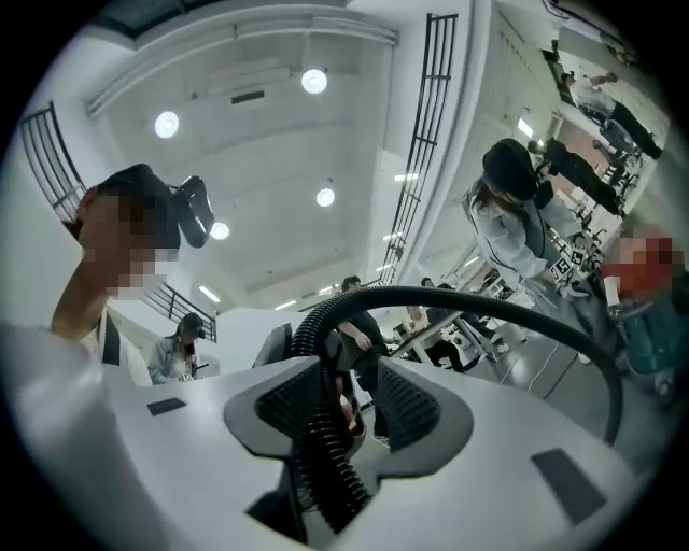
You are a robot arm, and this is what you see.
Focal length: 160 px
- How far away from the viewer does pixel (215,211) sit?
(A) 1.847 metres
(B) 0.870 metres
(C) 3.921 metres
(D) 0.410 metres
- C
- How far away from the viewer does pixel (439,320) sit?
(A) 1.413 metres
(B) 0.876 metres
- A
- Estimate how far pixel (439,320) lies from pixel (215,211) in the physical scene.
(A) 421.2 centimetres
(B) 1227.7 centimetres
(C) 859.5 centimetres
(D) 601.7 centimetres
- D
